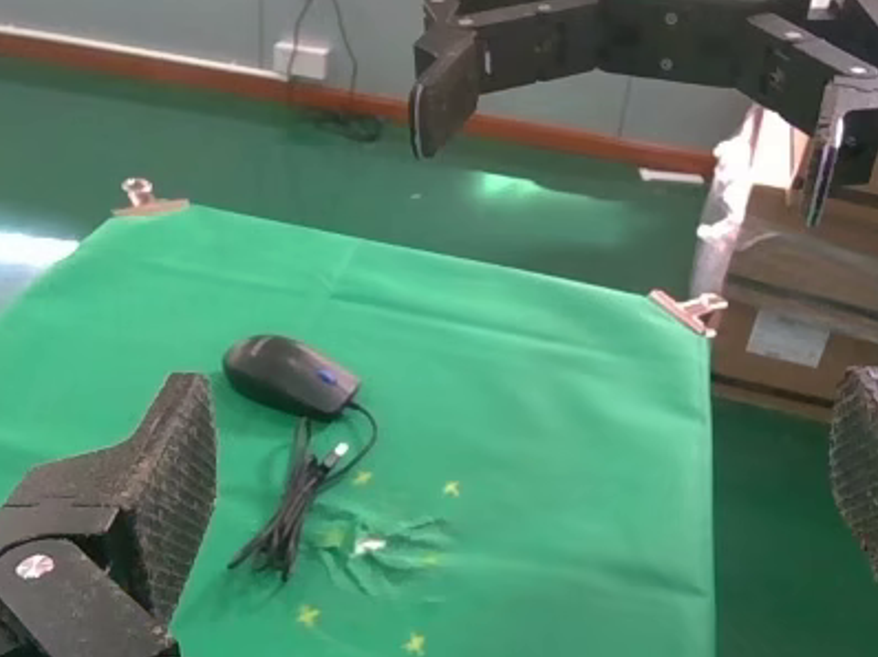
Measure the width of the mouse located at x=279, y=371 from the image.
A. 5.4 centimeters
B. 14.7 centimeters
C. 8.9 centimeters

A

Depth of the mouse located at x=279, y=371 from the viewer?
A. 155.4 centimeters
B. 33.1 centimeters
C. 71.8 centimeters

C

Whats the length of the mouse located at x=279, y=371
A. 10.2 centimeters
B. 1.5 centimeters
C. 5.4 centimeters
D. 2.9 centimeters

A

